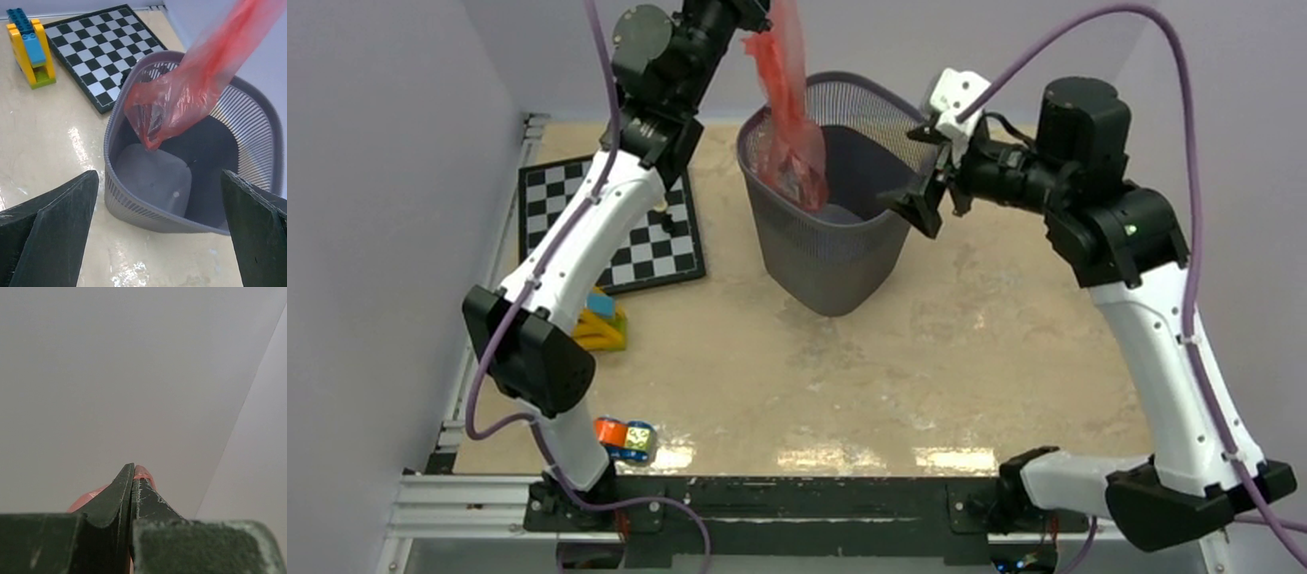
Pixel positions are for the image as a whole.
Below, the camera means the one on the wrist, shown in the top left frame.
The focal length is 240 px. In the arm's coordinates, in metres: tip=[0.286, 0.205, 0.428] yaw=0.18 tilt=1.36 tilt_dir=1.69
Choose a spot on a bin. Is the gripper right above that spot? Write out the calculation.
Bin: at (138, 200)
Going straight down, the gripper lands at: (103, 239)
Error right in the image ~ 0.011 m
Error up in the image ~ 0.012 m
Image right, in the arm's axes = (cos(yaw), sin(yaw)) = (cos(0.18), sin(0.18)) = (0.984, 0.179)
Image up, in the arm's axes = (-sin(yaw), cos(yaw)) = (-0.179, 0.984)
Move = error right * image right + error up * image up = 0.011 * (0.984, 0.179) + 0.012 * (-0.179, 0.984) = (0.009, 0.014) m
Goal = tip + move = (0.286, 0.205) + (0.009, 0.014) = (0.295, 0.219) m
Length of the move = sqrt(0.009**2 + 0.014**2) = 0.017 m
Lined up (within 0.02 m)? 0.017 < 0.02, so yes
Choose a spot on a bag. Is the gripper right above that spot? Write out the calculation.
Bag: at (195, 89)
Going straight down, the gripper lands at: (103, 239)
Error right in the image ~ 0.068 m
Error up in the image ~ 0.146 m
Image right, in the arm's axes = (cos(yaw), sin(yaw)) = (cos(0.18), sin(0.18)) = (0.984, 0.179)
Image up, in the arm's axes = (-sin(yaw), cos(yaw)) = (-0.179, 0.984)
Move = error right * image right + error up * image up = 0.068 * (0.984, 0.179) + 0.146 * (-0.179, 0.984) = (0.041, 0.156) m
Goal = tip + move = (0.286, 0.205) + (0.041, 0.156) = (0.327, 0.361) m
Length of the move = sqrt(0.041**2 + 0.156**2) = 0.161 m
Lined up (within 0.02 m)? 0.161 >= 0.02, so no
